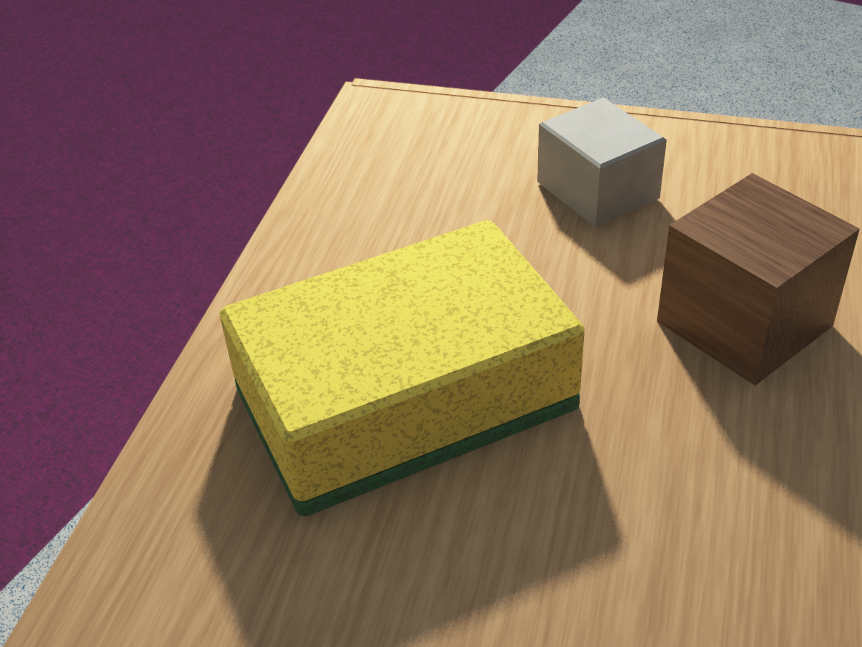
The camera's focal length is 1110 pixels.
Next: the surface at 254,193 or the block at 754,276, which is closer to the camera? the block at 754,276
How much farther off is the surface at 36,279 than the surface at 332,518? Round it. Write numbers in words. seventy-nine inches
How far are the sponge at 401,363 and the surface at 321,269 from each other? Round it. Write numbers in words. four inches
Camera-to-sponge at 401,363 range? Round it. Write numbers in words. thirteen inches
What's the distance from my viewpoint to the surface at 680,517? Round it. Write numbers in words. thirteen inches
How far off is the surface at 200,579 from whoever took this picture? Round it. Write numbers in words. twelve inches
